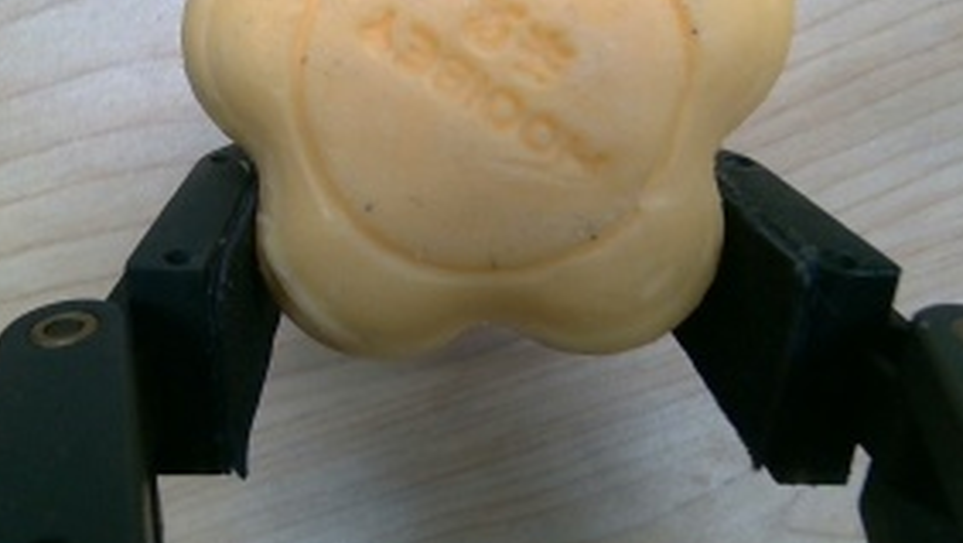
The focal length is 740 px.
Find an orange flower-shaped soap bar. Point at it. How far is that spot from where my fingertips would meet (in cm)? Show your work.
Where the fingertips would meet: pixel (462, 198), depth ≈ 11.2 cm
Orange flower-shaped soap bar: pixel (490, 32), depth ≈ 6.7 cm
Forward = object depth - fingertip depth = 6.7 - 11.2 = -4.5 cm
Right of the fingertips ≈ -0.1 cm
Down from the fingertips ≈ -1.6 cm
Total distance = √(forward² + right² + down²) = √((-4.5)² + (-0.1)² + (-1.6)²) = 4.8 cm
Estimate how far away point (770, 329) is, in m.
0.075
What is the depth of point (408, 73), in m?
0.069
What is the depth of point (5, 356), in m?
0.065
